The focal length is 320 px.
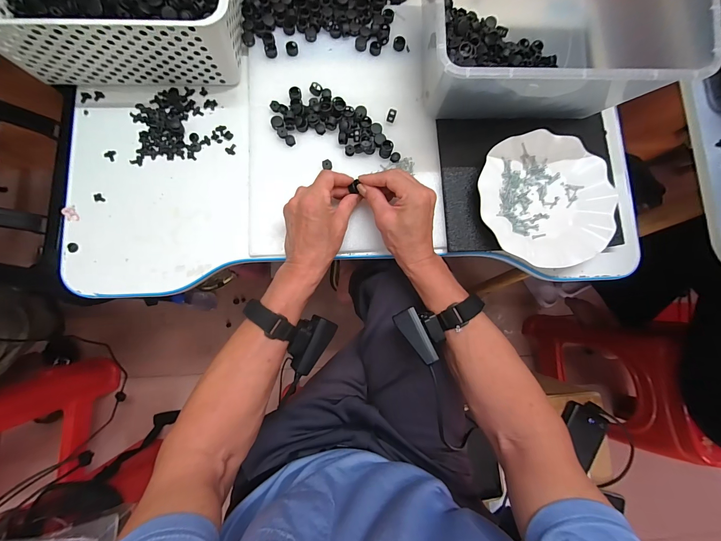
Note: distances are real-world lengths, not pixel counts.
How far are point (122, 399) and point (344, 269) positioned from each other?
29.43 inches

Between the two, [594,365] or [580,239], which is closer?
[580,239]

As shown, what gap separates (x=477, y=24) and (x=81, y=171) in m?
0.573

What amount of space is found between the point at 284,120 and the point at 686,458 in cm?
98.6

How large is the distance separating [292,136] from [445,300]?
0.989 ft

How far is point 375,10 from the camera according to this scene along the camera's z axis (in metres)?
0.463

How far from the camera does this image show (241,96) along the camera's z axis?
451 mm

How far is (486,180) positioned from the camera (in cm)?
41.9

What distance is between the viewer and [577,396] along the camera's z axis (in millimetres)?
622

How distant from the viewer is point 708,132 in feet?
1.359

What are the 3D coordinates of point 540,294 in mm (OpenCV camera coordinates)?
(639, 84, 1119)

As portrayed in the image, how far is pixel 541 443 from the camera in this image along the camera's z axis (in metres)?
0.313

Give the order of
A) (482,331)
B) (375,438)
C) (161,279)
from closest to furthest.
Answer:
(482,331) → (161,279) → (375,438)

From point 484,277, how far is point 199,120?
0.911m

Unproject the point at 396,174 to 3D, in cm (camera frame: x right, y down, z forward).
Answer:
(4.2, -11.1, 36.6)

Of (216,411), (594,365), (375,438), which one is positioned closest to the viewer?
(216,411)

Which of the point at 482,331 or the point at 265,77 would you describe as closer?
the point at 482,331

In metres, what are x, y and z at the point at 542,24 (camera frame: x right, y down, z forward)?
(0.270, -0.366, 0.470)

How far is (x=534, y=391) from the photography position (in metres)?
0.337

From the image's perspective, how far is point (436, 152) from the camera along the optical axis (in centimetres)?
45.3

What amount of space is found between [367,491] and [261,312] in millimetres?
222

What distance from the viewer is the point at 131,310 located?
0.938 meters

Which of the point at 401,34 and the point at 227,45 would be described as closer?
the point at 227,45
